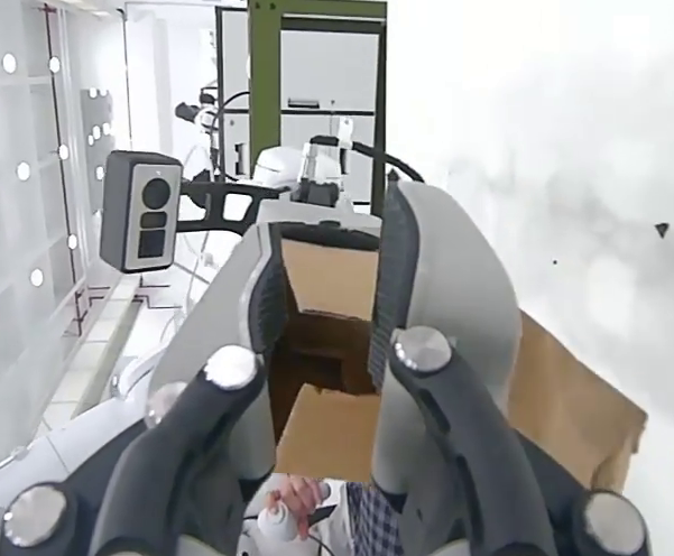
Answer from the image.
far object point 220,360 vs point 75,142	point 75,142
estimated depth of point 498,350	9 centimetres
closer to camera (point 192,416 vs point 238,26)	point 192,416
point 102,33 depth	583 centimetres
camera depth of point 169,183	30 centimetres
